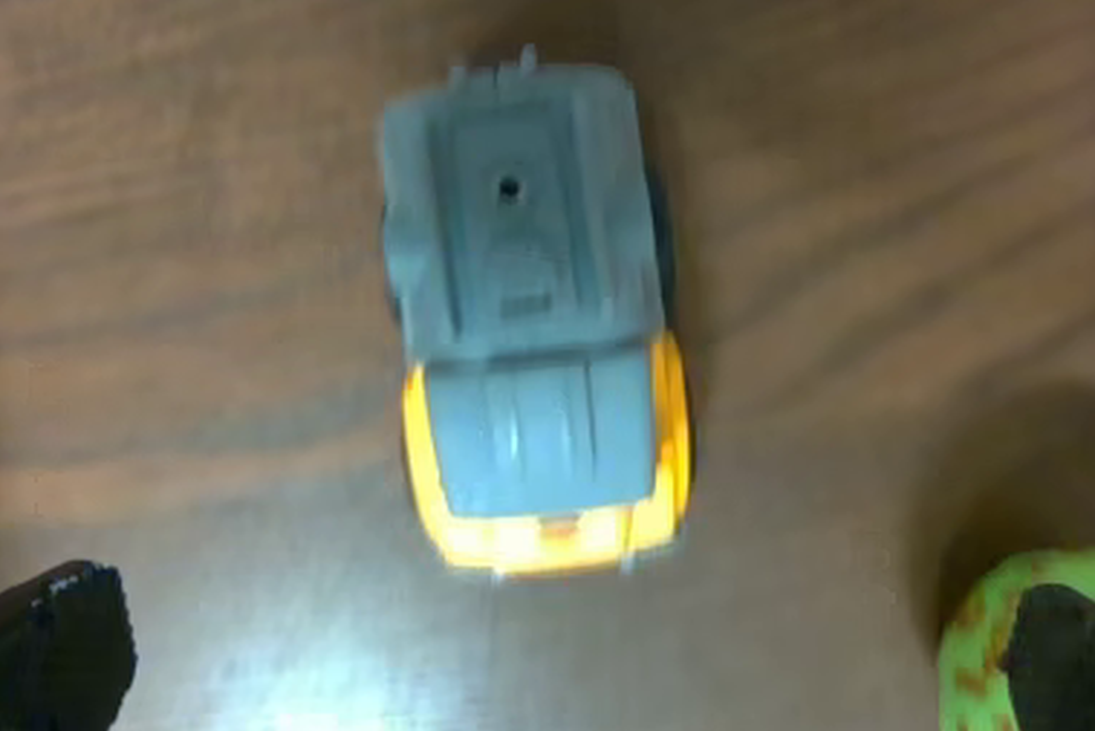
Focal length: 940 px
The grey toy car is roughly 0.05 m across.
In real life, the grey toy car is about 0.10 m long.
